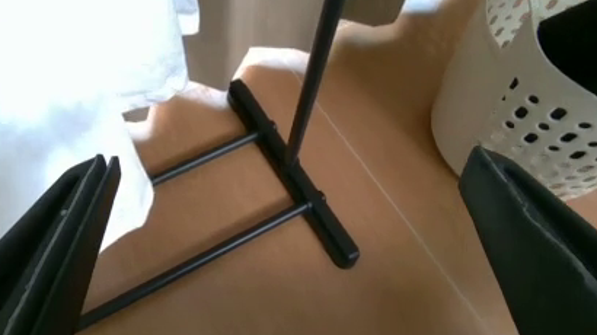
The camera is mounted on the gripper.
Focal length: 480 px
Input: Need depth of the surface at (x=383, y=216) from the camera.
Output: 0.853 m, roughly.
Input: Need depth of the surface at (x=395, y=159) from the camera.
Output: 0.915 m, roughly.
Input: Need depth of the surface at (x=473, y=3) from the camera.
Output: 1.167 m, roughly.
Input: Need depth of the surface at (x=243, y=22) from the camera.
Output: 0.830 m, roughly.
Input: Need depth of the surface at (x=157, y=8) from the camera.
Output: 0.432 m, roughly.
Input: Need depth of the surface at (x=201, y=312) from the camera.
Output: 0.726 m, roughly.
